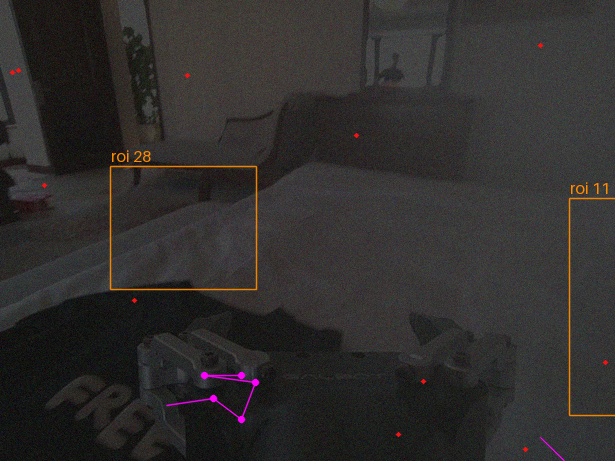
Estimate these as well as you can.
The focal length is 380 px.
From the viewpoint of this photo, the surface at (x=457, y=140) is 2.63 m away.
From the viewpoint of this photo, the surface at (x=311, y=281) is 0.65 m away.
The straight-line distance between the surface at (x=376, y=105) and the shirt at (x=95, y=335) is 2.67 m.
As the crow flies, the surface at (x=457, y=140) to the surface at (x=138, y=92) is 4.30 m.
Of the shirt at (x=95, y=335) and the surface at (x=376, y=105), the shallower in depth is the shirt at (x=95, y=335).
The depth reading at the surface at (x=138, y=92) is 5.06 m.
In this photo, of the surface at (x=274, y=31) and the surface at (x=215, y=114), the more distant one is the surface at (x=215, y=114).
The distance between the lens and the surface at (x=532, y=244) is 0.76 m.
